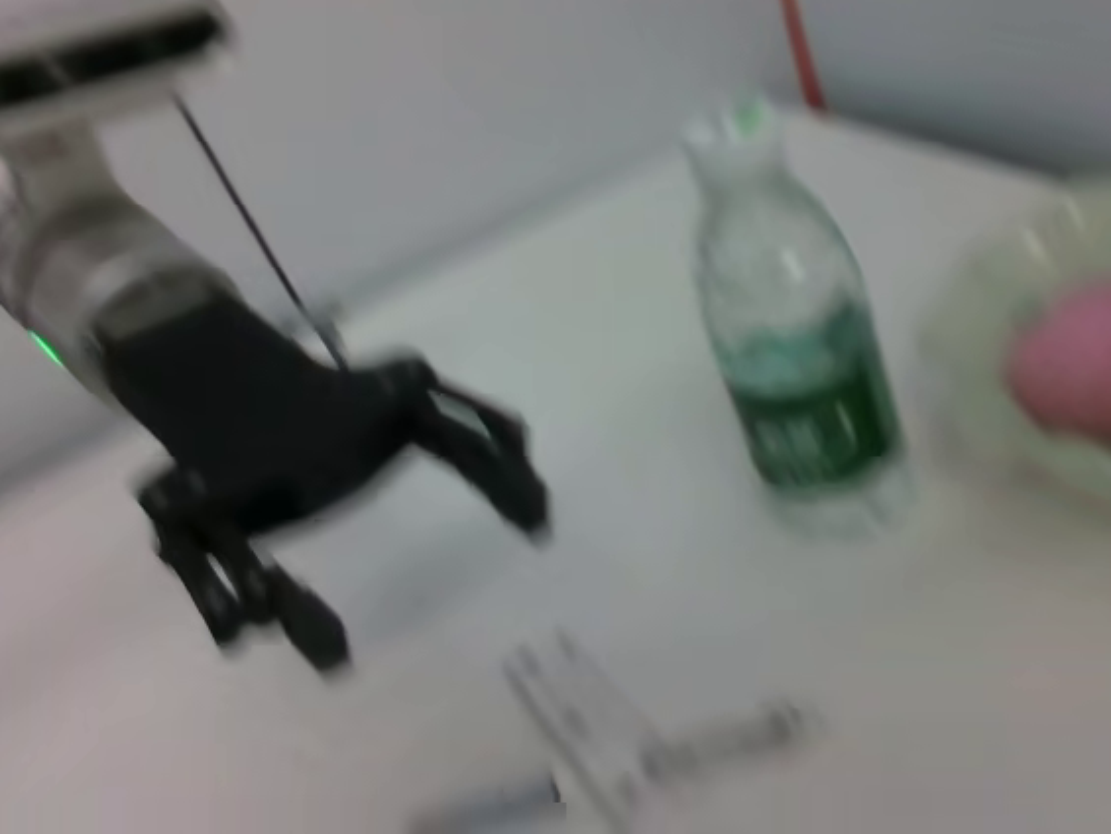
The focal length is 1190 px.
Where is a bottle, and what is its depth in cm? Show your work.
Pixel: (783, 303)
Edge pixels: (712, 346), (866, 298)
Apparent size = √((866 - 712)² + (346 - 298)²) = 161 px
True size ≈ 5.6 cm
Depth = focal length × true size / apparent size = 1190 × 5.6 / 161 = 41.4 cm
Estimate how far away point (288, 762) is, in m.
0.463
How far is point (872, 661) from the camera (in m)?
0.411
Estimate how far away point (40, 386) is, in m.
0.741
